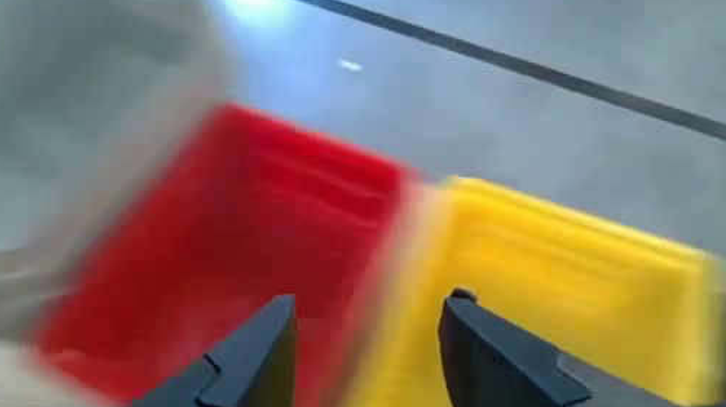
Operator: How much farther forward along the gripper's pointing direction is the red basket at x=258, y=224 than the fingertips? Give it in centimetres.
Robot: Roughly 18.1 centimetres
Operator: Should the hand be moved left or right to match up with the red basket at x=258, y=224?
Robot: Left
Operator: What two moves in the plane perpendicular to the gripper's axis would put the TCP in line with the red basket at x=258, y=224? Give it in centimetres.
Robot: 5.3 centimetres to the left; 4.2 centimetres down
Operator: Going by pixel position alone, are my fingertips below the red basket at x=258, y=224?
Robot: Yes
